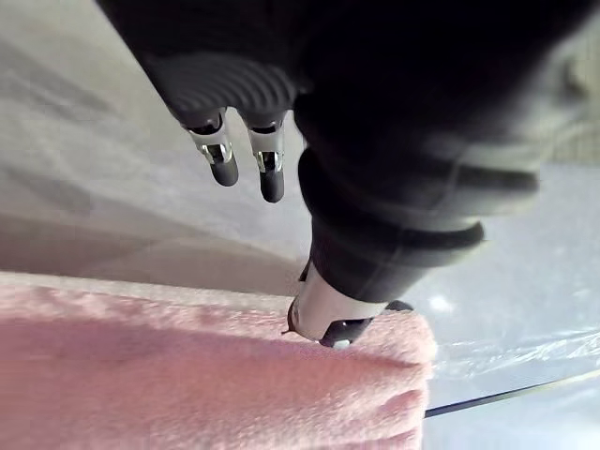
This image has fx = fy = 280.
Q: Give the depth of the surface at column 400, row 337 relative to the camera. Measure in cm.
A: 17.2 centimetres
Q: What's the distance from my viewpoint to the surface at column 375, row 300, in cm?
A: 8.0 centimetres
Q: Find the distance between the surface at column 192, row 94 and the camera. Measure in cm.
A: 8.4 centimetres
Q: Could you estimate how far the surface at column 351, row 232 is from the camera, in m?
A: 0.064 metres
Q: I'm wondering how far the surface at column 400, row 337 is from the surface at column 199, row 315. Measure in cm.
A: 11.8 centimetres
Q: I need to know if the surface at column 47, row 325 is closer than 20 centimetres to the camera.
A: yes
